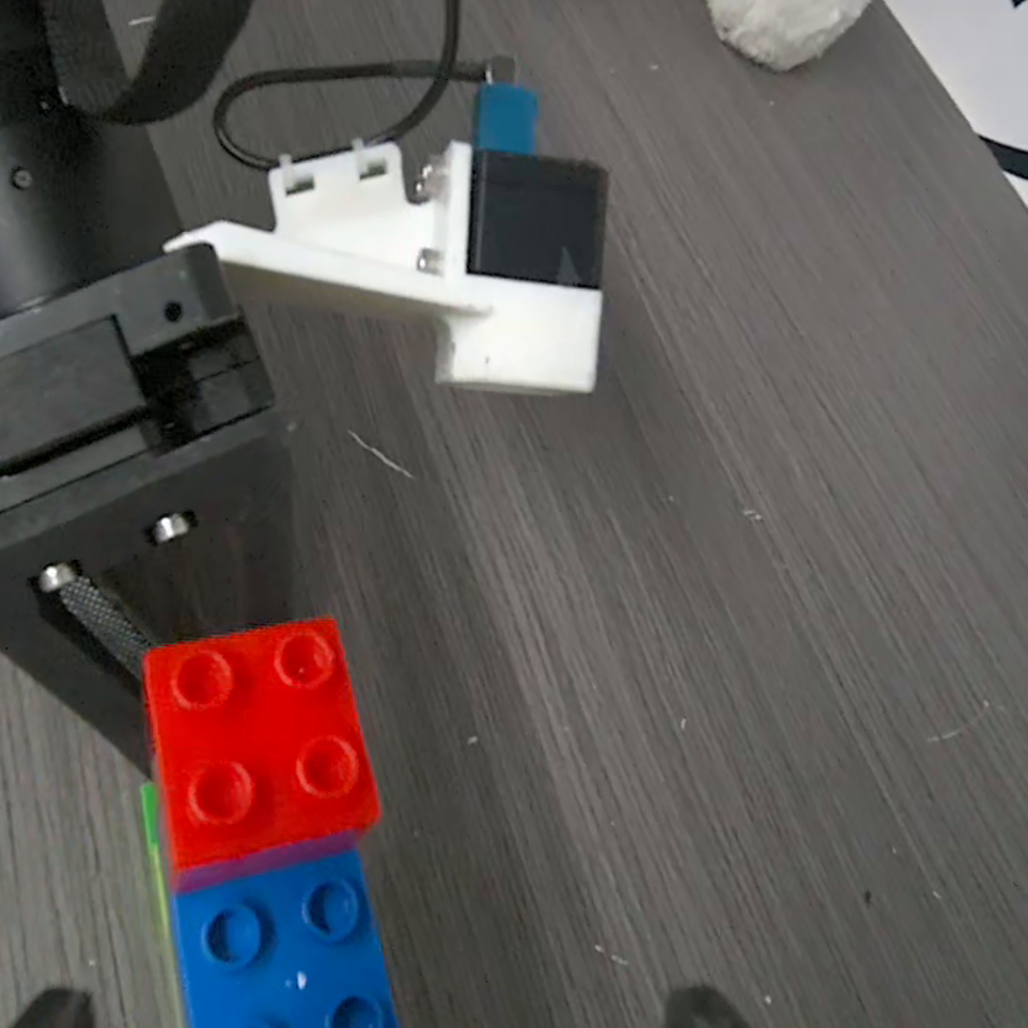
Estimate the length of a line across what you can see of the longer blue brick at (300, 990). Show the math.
Physical size ≈ 3.0 cm
Opposite edges: (189, 1017), (385, 971)
Apparent size = √((385 - 189)² + (1017 - 971)²) = 201 px
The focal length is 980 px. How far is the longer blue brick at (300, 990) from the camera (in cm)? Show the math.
Depth = focal length × physical size / apparent size = 980 × 3.0 / 201 = 14.6 cm
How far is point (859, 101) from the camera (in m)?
0.458
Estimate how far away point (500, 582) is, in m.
0.285
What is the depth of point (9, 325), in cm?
16.0
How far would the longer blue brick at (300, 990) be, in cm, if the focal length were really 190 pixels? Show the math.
Depth = focal length × physical size / apparent size = 190 × 3.0 / 201 = 2.8 cm
